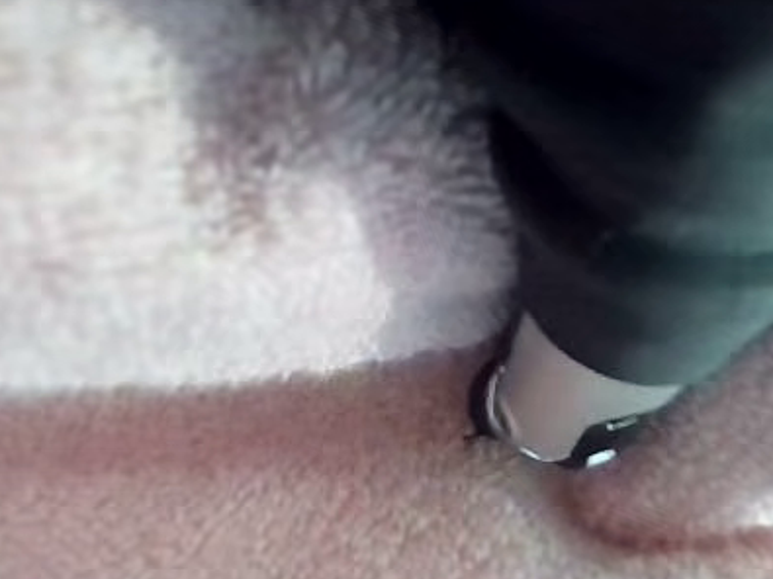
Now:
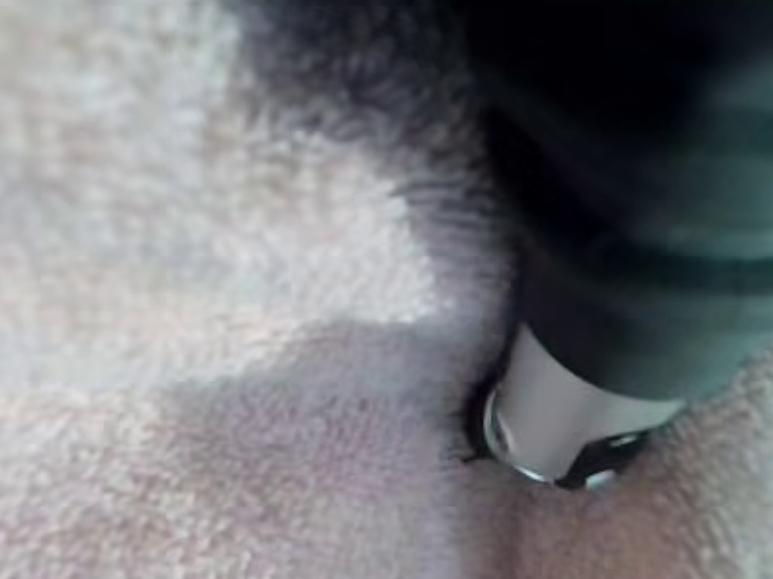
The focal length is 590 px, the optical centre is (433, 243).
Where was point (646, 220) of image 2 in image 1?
on the gripper
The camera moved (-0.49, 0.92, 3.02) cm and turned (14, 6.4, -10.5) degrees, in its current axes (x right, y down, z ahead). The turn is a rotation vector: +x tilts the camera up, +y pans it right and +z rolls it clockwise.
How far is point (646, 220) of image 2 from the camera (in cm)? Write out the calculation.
Same point in image 1: it moves with the camera, so can't triangulate
Depth by eye ≈ 7.3 cm
